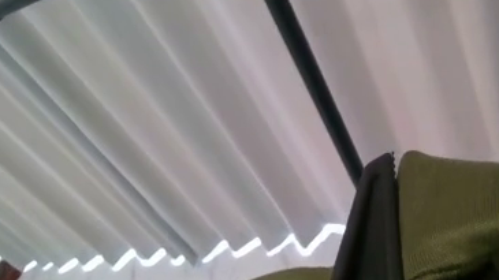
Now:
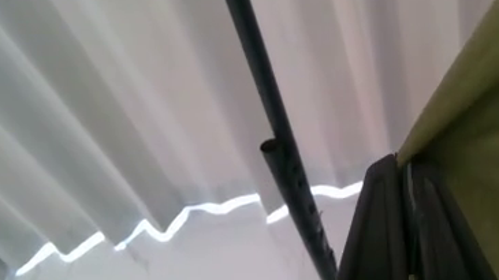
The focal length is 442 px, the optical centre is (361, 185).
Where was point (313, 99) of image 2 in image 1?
[441, 134]
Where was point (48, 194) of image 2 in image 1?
[224, 203]
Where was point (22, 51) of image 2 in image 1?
[208, 96]
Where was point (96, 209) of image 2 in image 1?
[255, 220]
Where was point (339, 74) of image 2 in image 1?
[466, 111]
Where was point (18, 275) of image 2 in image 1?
[204, 262]
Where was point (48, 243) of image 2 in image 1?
[223, 240]
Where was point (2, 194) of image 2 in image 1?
[193, 201]
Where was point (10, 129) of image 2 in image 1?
[199, 153]
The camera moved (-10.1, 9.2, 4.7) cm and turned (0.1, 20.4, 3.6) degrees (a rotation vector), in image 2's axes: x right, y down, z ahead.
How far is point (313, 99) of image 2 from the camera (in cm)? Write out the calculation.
Same point in image 1: (441, 134)
Lens distortion: small
Without the rotation = (441, 134) rotated by (-0.1, -20.4, -3.6) degrees = (279, 135)
Disparity in y = 135 - 99 = 36 px
Pixels from centre = 135 - 185 = -50 px
Depth = (focal length * move down - pixels from centre * move ahead) / disparity = (442 * 9.2 - (-50) * 4.7) / 36 = (4066.4 - (-235)) / 36 = 4301.4 / 36 = 119.5 cm
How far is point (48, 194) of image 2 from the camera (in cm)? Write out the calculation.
Same point in image 1: (224, 203)
Lens distortion: small
Without the rotation = (224, 203) rotated by (-0.1, -20.4, -3.6) degrees = (22, 224)
Disparity in y = 224 - 194 = 30 px
Pixels from centre = 224 - 185 = 39 px
Depth = (focal length * move down - pixels from centre * move ahead) / disparity = (442 * 9.2 - 39 * 4.7) / 30 = (4066.4 - 183.3) / 30 = 3883.1 / 30 = 129.4 cm
